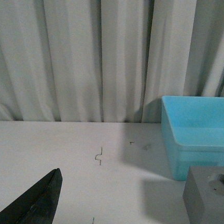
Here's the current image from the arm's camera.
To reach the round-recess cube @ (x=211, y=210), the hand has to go right.
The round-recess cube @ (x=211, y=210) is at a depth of 29 cm.
